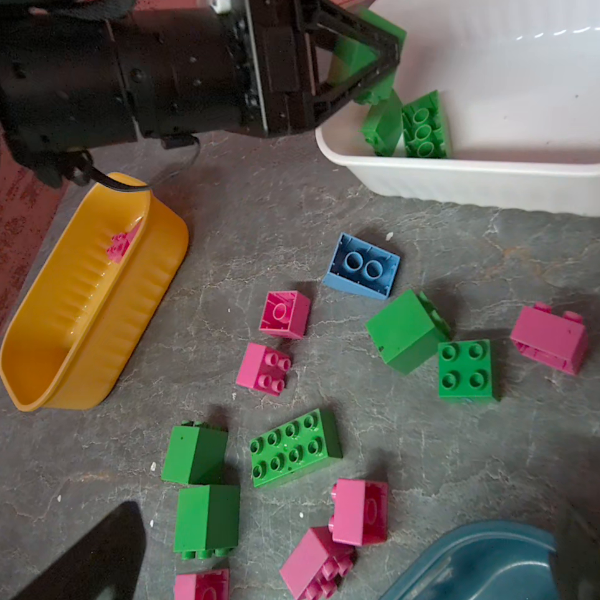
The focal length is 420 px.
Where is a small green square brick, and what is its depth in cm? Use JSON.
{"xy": [463, 358], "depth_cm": 24.9}
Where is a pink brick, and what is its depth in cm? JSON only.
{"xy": [359, 498], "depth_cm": 24.1}
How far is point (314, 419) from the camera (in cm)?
28.5
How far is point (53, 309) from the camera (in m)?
0.514
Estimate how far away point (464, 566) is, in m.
0.203
